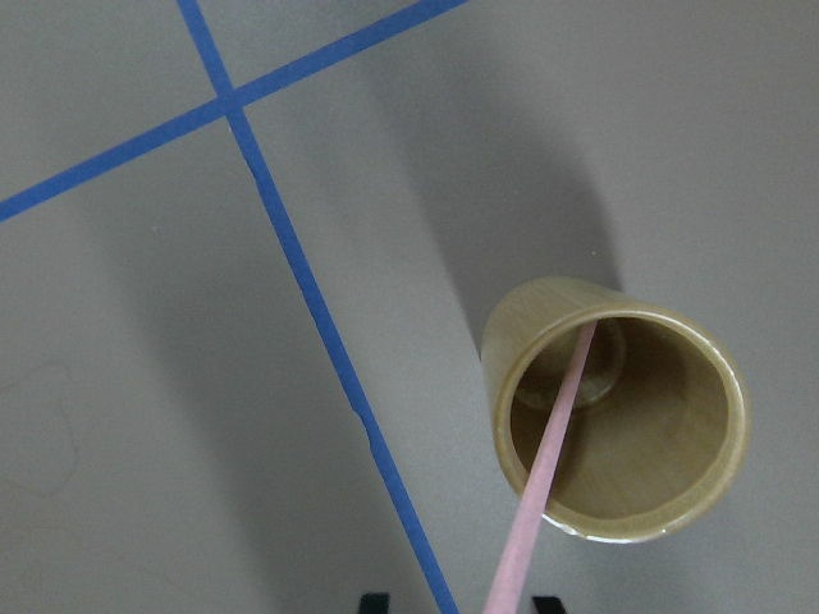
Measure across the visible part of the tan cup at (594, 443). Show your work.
Physical size ≈ 8.1 cm
Opposite edges: (563, 532), (645, 304)
Apparent size = √((645 - 563)² + (532 - 304)²) = 242 px
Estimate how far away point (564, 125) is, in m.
0.30
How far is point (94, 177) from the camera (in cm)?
32.8
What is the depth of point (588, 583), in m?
0.34
